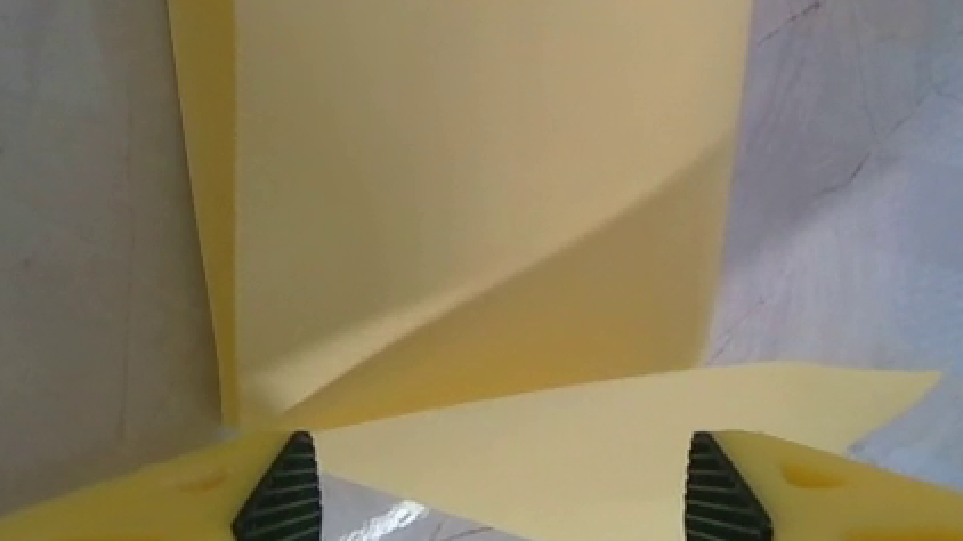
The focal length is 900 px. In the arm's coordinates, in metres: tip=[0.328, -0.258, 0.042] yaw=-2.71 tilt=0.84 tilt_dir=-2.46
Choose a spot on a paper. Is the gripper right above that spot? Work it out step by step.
Paper: at (576, 471)
Where the gripper would land: (362, 397)
Offset right in the image ~ 0.043 m
Offset up in the image ~ -0.033 m
Image right, in the arm's axes = (cos(yaw), sin(yaw)) = (cos(-2.71), sin(-2.71)) = (-0.908, -0.418)
Image up, in the arm's axes = (-sin(yaw), cos(yaw)) = (0.418, -0.908)
Move = offset right * image right + offset up * image up = 0.043 * (-0.908, -0.418) + (-0.033) * (0.418, -0.908) = (-0.053, 0.012) m
New position = tip + move = (0.328, -0.258) + (-0.053, 0.012) = (0.275, -0.246) m
Distance to move = sqrt((-0.053)**2 + 0.012**2) = 0.054 m
Lined up (within 0.02 m)? 0.054 >= 0.02, so no
